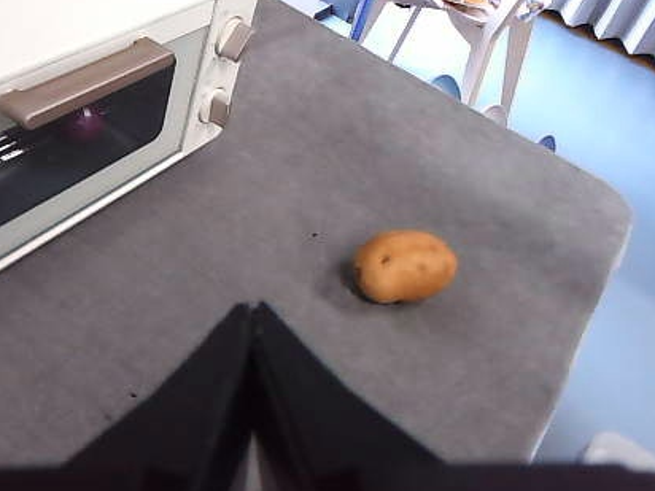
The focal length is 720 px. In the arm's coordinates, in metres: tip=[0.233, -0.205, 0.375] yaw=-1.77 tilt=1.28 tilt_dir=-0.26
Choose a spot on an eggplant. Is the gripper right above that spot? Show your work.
Eggplant: at (81, 124)
Where the gripper would land: below the picture
Offset right in the picture ~ -0.084 m
Offset up in the picture ~ 0.368 m
Picture right, in the arm's axes = (cos(yaw), sin(yaw)) = (cos(-1.77), sin(-1.77)) = (-0.198, -0.980)
Picture up, in the arm's axes = (-sin(yaw), cos(yaw)) = (0.980, -0.198)
Move = offset right * picture right + offset up * picture up = -0.084 * (-0.198, -0.980) + 0.368 * (0.980, -0.198) = (0.377, 0.009) m
New position = tip + move = (0.233, -0.205) + (0.377, 0.009) = (0.610, -0.196) m
Distance to move = sqrt(0.377**2 + 0.009**2) = 0.377 m
Lined up (within 0.02 m)? 0.377 >= 0.02, so no
